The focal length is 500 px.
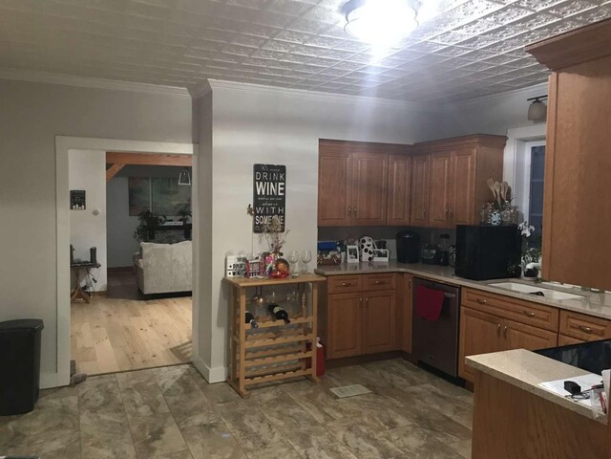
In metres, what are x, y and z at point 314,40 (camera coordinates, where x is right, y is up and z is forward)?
(0.05, 1.14, 3.04)

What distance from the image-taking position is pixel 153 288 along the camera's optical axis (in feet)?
24.3

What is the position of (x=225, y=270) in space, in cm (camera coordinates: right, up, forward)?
(-67, -34, 423)

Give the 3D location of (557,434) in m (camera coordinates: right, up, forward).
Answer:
(0.89, -0.72, 1.77)

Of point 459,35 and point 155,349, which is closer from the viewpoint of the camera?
point 459,35

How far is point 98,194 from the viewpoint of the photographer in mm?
7789

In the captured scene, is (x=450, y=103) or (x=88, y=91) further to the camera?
(x=450, y=103)

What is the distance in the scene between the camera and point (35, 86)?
3.89 m

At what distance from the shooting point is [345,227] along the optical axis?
16.6 feet

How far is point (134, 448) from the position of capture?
314 centimetres

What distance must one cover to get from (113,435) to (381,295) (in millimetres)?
2532

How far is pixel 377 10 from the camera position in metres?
2.45

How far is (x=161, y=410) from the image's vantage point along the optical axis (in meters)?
3.66

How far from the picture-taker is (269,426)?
344cm

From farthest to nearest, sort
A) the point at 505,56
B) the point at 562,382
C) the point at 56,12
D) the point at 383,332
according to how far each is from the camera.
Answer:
the point at 383,332
the point at 505,56
the point at 56,12
the point at 562,382

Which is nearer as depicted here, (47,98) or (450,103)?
(47,98)

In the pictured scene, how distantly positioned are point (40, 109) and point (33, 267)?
1238 millimetres

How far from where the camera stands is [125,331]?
18.9 ft

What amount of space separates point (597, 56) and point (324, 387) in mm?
3238

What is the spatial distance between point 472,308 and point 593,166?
8.34 feet

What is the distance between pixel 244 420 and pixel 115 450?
2.83ft

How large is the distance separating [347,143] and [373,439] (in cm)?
263

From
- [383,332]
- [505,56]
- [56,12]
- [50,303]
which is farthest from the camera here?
[383,332]
